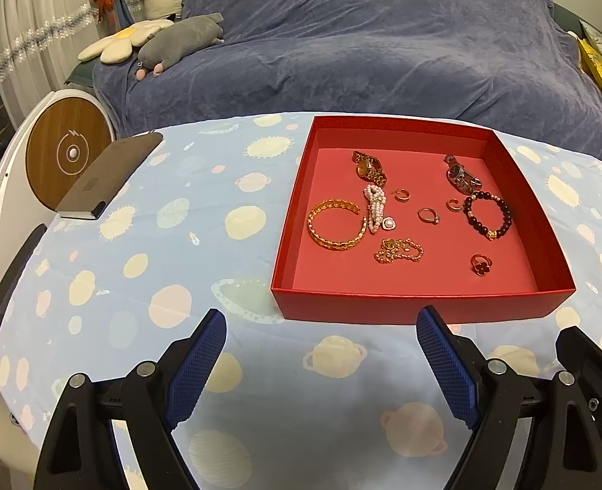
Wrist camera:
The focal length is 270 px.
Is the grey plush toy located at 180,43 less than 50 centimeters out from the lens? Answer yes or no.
No

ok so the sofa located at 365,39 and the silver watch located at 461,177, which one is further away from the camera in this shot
sofa

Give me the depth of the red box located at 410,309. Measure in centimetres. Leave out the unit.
17.1

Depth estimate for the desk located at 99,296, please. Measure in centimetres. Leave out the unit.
24.1

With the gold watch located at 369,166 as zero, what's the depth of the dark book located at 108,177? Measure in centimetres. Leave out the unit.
6.6

